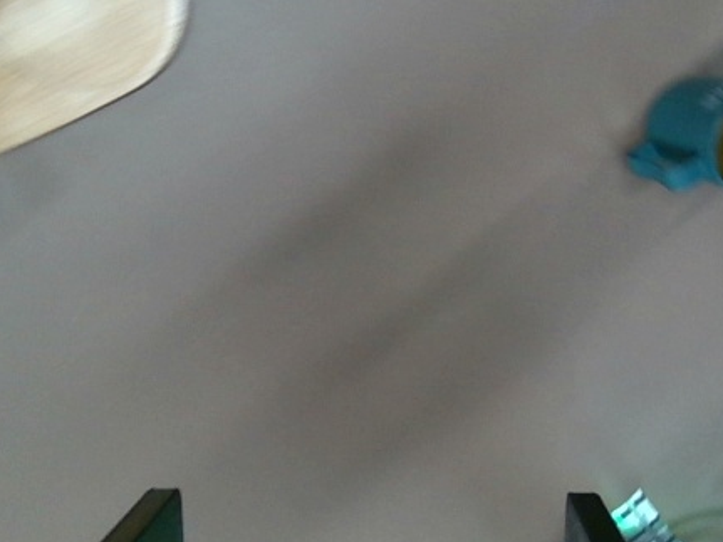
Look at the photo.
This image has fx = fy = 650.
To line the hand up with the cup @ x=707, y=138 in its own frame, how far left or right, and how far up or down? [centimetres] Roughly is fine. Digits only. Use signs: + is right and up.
21, 12
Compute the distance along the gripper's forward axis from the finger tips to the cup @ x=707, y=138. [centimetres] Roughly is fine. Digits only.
30
